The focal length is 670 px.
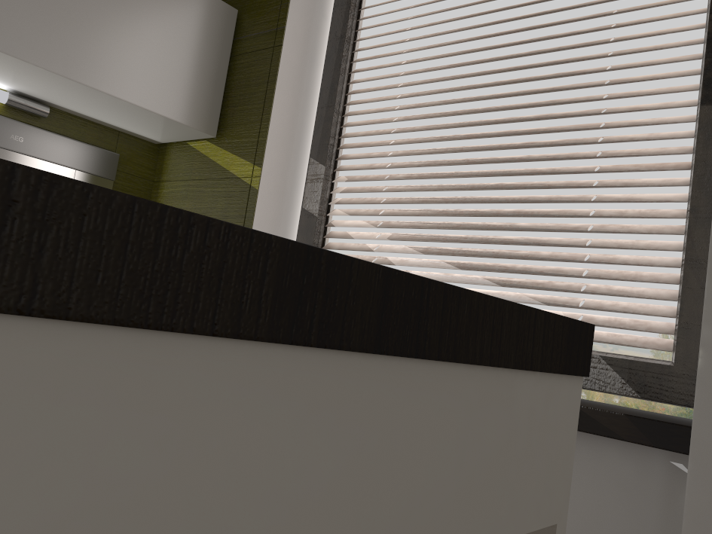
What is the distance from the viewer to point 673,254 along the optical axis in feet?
38.0

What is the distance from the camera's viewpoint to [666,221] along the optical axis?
11.6 meters

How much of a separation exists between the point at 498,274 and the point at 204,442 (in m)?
10.9

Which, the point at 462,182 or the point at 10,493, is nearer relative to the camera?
the point at 10,493

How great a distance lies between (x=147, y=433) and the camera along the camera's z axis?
11.3 inches

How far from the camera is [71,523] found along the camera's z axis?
0.87 feet

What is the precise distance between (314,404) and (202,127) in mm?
1856

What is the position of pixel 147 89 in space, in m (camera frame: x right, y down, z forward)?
(-0.61, -0.52, 1.94)

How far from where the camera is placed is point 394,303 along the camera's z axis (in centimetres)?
41

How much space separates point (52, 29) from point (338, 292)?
5.49ft

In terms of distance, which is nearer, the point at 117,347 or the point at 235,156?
the point at 117,347

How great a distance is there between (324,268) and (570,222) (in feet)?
37.7

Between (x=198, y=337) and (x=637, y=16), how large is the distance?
13.2 metres

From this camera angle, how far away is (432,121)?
1087 cm

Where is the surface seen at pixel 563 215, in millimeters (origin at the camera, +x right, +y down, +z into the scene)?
(488, -122, 1576)

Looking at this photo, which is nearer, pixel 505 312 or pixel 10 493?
pixel 10 493

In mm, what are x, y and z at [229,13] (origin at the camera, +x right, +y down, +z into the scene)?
(-409, -818, 2147)

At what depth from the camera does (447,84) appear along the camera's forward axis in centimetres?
1096

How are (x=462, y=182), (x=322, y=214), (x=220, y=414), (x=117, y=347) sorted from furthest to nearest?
(x=462, y=182)
(x=322, y=214)
(x=220, y=414)
(x=117, y=347)

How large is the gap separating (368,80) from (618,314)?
1036 centimetres

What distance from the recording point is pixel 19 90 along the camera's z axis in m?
1.93

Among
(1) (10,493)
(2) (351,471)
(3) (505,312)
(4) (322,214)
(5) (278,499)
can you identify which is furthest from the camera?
(4) (322,214)

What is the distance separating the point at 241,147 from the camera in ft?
6.79
